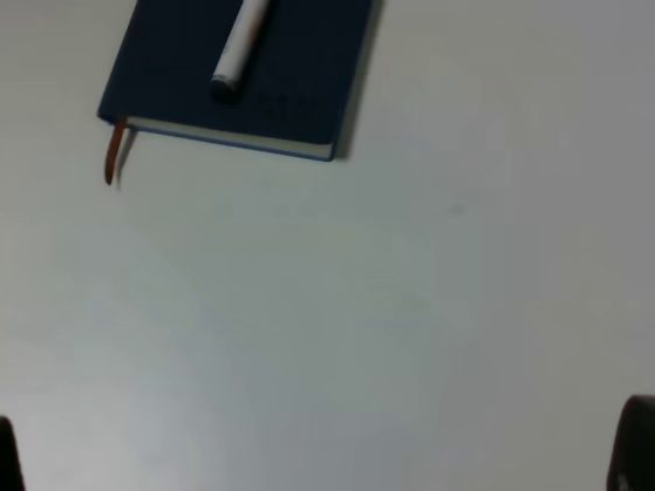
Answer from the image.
[request] How far to go forward till I'm level with the white pen?
(1) 351 millimetres (2) 643 millimetres (3) 192 millimetres
[reply] (1) 351 millimetres
[request] What vertical correction in the tool frame aligns the tool tip with the white pen?
(1) 46 millimetres up (2) 46 millimetres down
[reply] (1) 46 millimetres up
[request] Which gripper-frame move puts the fingers right at the navy notebook?
[reply] 0 millimetres to the left; 5 millimetres up; 330 millimetres forward
